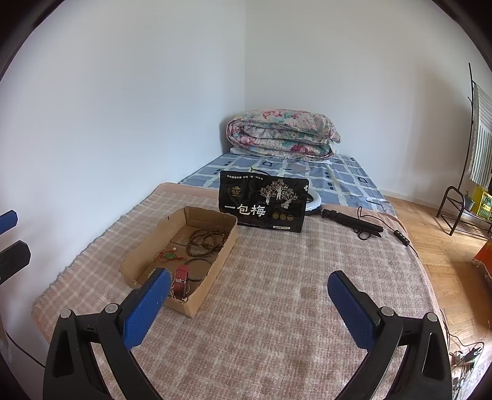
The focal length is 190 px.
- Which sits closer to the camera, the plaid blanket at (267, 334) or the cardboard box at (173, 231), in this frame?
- That would be the plaid blanket.
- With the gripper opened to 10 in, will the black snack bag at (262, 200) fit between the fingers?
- Yes.
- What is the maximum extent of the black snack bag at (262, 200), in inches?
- Around 9.3 in, longest side.
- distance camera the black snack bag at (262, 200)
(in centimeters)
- Around 50.5 cm.
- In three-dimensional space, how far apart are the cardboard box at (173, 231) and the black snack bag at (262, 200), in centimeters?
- approx 25.1 cm
